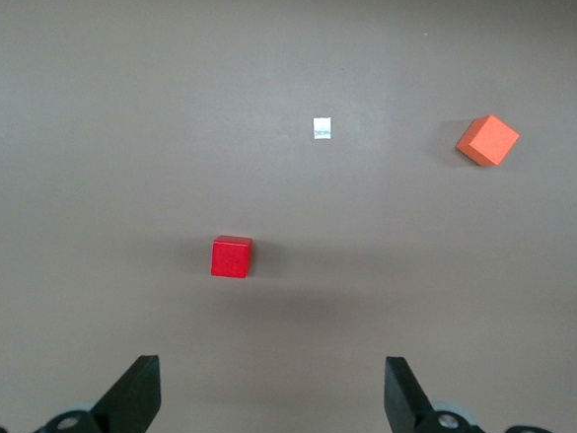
How much distance separates the camera from point <477, 374> in centimeters? Round it. Answer: It's 59 centimetres away.
How far away does point <306, 33> sit from the point where this was shot in centimeters? Round it. Answer: It's about 54 centimetres away.
What's the distance from my viewpoint to point <189, 86> in centimeters? Round it. Answer: Around 55 centimetres.
In this picture, how far from the camera is point <263, 317> in centimeters? Round it. Answer: It's roughly 59 centimetres from the lens.
Determine whether point <225, 129> is located at a distance greater than 72 centimetres from the camera. Return a boolean. Answer: false
